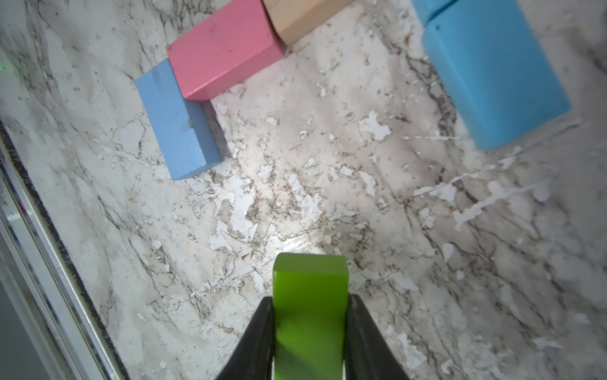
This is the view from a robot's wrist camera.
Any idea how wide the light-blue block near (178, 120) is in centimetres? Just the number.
3.2
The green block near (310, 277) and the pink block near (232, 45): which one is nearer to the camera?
green block
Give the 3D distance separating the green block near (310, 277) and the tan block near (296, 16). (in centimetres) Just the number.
11.0
